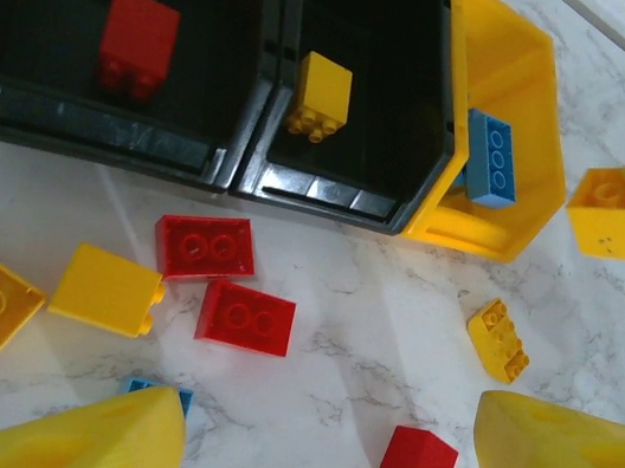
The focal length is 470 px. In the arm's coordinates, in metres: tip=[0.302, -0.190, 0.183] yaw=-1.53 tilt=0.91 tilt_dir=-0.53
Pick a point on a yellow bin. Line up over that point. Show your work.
Yellow bin: pixel (504, 60)
Spot straight below the gripper: (135, 383)
Offset right in the image ≈ 0.250 m
Offset up in the image ≈ 0.258 m
Image right, in the arm's axes = (cos(yaw), sin(yaw)) = (cos(-1.53), sin(-1.53)) = (0.041, -0.999)
Image up, in the arm's axes = (-sin(yaw), cos(yaw)) = (0.999, 0.041)
Move = offset right × image right + offset up × image up = 0.250 × (0.041, -0.999) + 0.258 × (0.999, 0.041) = (0.268, -0.239) m
New position = tip + move = (0.302, -0.190) + (0.268, -0.239) = (0.570, -0.429) m
Length of the move = √(0.268² + (-0.239)²) = 0.359 m
Already lined up (within 0.02 m)? 0.359 ≥ 0.02, so no
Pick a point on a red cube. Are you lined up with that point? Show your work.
Red cube: pixel (240, 317)
Spot straight below the gripper: (135, 383)
Offset right in the image ≈ 0.046 m
Offset up in the image ≈ 0.035 m
Image right, in the arm's axes = (cos(yaw), sin(yaw)) = (cos(-1.53), sin(-1.53)) = (0.041, -0.999)
Image up, in the arm's axes = (-sin(yaw), cos(yaw)) = (0.999, 0.041)
Move = offset right × image right + offset up × image up = 0.046 × (0.041, -0.999) + 0.035 × (0.999, 0.041) = (0.037, -0.045) m
New position = tip + move = (0.302, -0.190) + (0.037, -0.045) = (0.339, -0.235) m
Length of the move = √(0.037² + (-0.045)²) = 0.058 m
Lined up (within 0.02 m)? 0.058 ≥ 0.02, so no
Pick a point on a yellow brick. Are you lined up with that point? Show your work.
Yellow brick: pixel (109, 293)
Spot straight below the gripper: (135, 383)
Offset right in the image ≈ -0.021 m
Offset up in the image ≈ 0.040 m
Image right, in the arm's axes = (cos(yaw), sin(yaw)) = (cos(-1.53), sin(-1.53)) = (0.041, -0.999)
Image up, in the arm's axes = (-sin(yaw), cos(yaw)) = (0.999, 0.041)
Move = offset right × image right + offset up × image up = -0.021 × (0.041, -0.999) + 0.040 × (0.999, 0.041) = (0.039, 0.023) m
New position = tip + move = (0.302, -0.190) + (0.039, 0.023) = (0.341, -0.167) m
Length of the move = √(0.039² + 0.023²) = 0.045 m
Lined up (within 0.02 m)? 0.045 ≥ 0.02, so no
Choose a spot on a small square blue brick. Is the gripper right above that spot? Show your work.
Small square blue brick: pixel (490, 182)
Spot straight below the gripper: (135, 383)
Offset right in the image ≈ 0.218 m
Offset up in the image ≈ 0.142 m
Image right, in the arm's axes = (cos(yaw), sin(yaw)) = (cos(-1.53), sin(-1.53)) = (0.041, -0.999)
Image up, in the arm's axes = (-sin(yaw), cos(yaw)) = (0.999, 0.041)
Move = offset right × image right + offset up × image up = 0.218 × (0.041, -0.999) + 0.142 × (0.999, 0.041) = (0.151, -0.212) m
New position = tip + move = (0.302, -0.190) + (0.151, -0.212) = (0.453, -0.402) m
Length of the move = √(0.151² + (-0.212)²) = 0.260 m
Lined up (within 0.02 m)? 0.260 ≥ 0.02, so no
